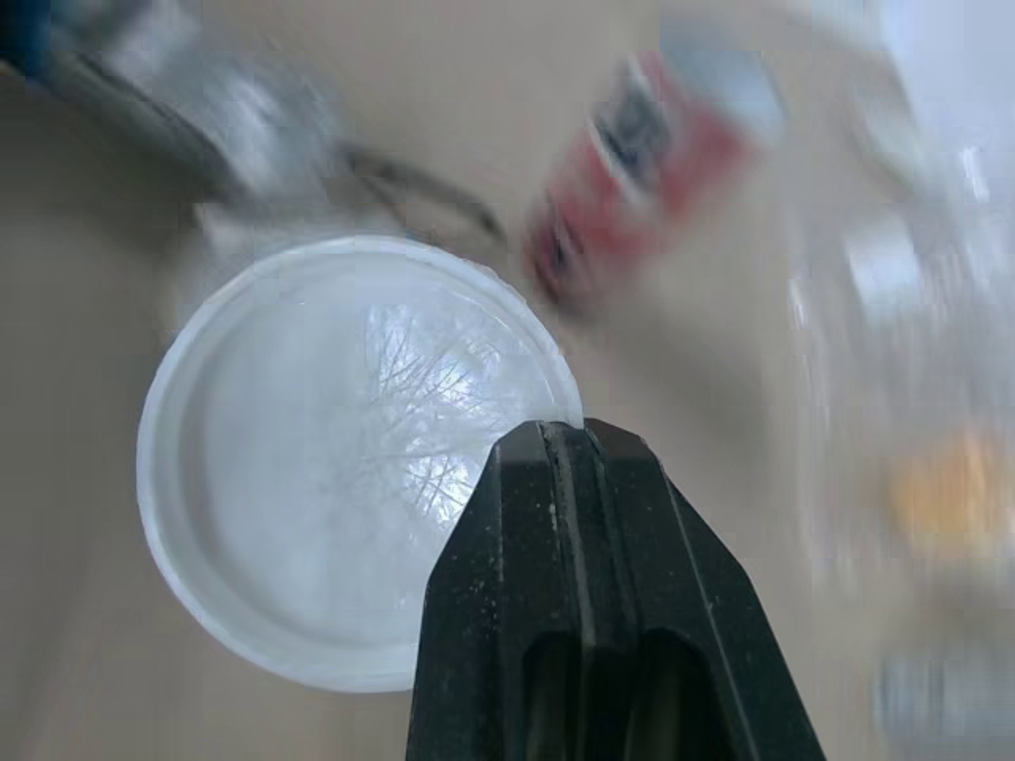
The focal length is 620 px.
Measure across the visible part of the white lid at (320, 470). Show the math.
Physical size ≈ 7.3 cm
Opposite edges: (213, 635), (457, 261)
Apparent size = √((457 − 213)² + (635 − 261)²) = 447 px
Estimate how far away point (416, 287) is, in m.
0.111
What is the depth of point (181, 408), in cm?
10.3
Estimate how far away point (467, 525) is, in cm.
7.0
